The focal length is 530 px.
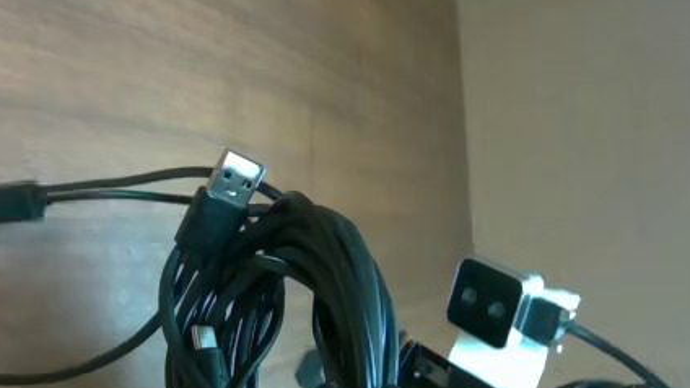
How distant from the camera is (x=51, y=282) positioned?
27.4 cm

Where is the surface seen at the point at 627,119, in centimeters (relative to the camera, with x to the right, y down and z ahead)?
(41.7, -10.9, 77.1)

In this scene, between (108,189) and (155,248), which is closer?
(108,189)

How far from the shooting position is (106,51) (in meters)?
0.318

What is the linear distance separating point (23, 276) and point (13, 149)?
6.3cm

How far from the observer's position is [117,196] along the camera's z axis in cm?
31.3

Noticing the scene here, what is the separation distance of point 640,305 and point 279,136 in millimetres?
612

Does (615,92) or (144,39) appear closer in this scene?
(144,39)

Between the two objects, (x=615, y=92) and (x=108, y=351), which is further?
(x=615, y=92)

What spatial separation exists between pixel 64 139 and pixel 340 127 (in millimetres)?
295

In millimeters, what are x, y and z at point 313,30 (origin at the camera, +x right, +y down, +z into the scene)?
(-30, -155, 512)

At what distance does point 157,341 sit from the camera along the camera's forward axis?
1.071 feet

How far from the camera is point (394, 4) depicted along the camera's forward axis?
0.684 metres

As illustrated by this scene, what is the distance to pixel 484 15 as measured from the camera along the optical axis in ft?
2.933

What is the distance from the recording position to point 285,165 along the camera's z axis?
457 millimetres

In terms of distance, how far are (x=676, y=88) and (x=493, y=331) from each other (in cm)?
65.6

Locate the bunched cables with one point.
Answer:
(303,297)

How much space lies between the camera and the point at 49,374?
268 mm
